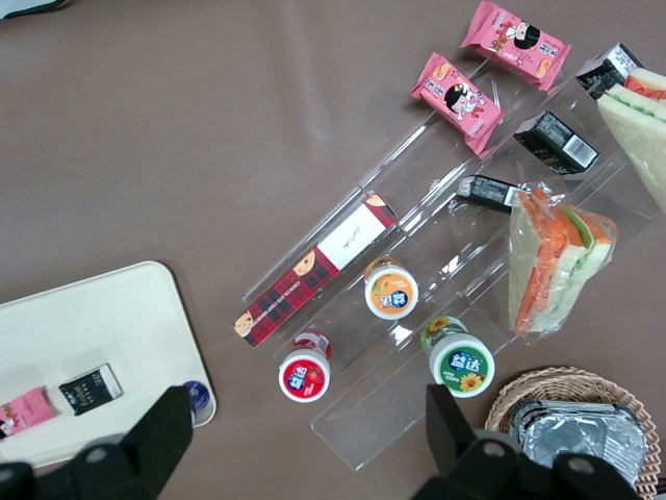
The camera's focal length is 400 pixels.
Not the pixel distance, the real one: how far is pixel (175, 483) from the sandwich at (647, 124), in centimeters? Roughly 78.2 centimeters in a straight line.
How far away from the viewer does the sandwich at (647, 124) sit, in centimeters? Its depth is about 35.5 centimeters.
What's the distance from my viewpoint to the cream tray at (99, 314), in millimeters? Close to 611 millimeters.
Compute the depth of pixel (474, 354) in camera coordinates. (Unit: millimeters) About 351 millimeters.
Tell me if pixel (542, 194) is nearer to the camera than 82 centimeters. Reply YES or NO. YES.
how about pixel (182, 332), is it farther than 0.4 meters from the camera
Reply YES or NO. YES.
